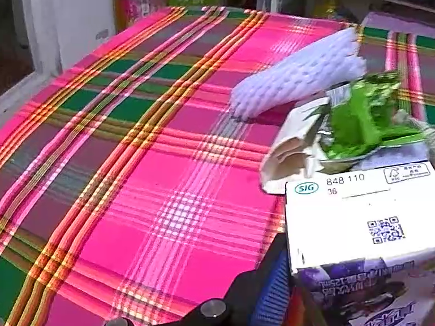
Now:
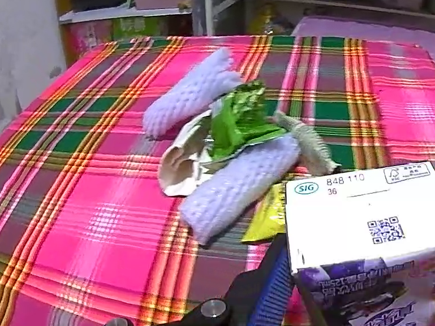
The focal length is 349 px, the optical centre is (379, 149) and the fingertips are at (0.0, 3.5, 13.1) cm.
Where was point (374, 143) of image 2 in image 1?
out of view
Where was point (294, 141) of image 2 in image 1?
[425, 148]
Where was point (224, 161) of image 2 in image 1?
[351, 162]
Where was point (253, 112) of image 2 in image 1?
[383, 108]
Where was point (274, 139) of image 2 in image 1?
[409, 144]
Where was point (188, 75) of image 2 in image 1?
[297, 53]
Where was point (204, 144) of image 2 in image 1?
[316, 136]
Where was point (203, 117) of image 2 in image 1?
[320, 105]
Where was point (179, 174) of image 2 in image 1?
[282, 168]
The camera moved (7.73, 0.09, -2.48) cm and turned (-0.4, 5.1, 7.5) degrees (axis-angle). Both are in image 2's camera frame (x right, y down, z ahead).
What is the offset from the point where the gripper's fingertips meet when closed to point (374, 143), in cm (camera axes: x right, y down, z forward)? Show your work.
In image 1: out of view, so can't triangulate
Depth by eye ≈ 32.2 cm
Right of the camera = (x − centre x) × depth ÷ focal length = (374 − 379) × 32.2 ÷ 349 = -0.5 cm
Down from the camera = (y − centre y) × depth ÷ focal length = (143 − 149) × 32.2 ÷ 349 = -0.6 cm
From the fingertips = (right, down, depth) − fingertips = (-0.5, -0.6, 32.2) − (0.0, 3.5, 13.1) = (-0.5, -4.1, 19.1) cm
Would closing now pinch that exact spot? no
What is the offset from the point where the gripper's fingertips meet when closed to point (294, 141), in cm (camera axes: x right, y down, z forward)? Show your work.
In image 1: (425, 148)
Lens distortion: small
Without the rotation = (425, 148) rotated by (0.4, -5.1, -7.5) degrees = (393, 142)
Disparity in x = 393 − 294 = 99 px
Pixels from centre = 393 − 379 = 14 px
Depth = (focal length × move right − pixels from centre × move ahead) ÷ disparity = (349 × 7.73 − 14 × (-2.48)) ÷ 99 = (2697.77 − (-34.72)) ÷ 99 = 2732.49 ÷ 99 = 27.6 cm
Right of the camera ≈ -6.9 cm
Down from the camera ≈ -0.6 cm
From the fingertips = (right, down, depth) − fingertips = (-6.9, -0.6, 27.6) − (0.0, 3.5, 13.1) = (-6.9, -4.1, 14.5) cm
Would closing now pinch that exact spot? no
